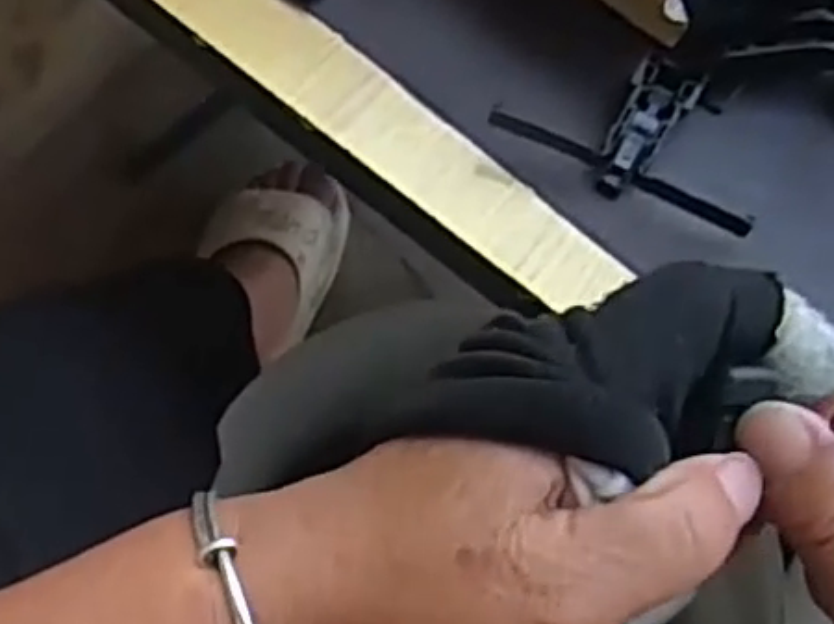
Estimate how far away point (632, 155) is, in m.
0.345
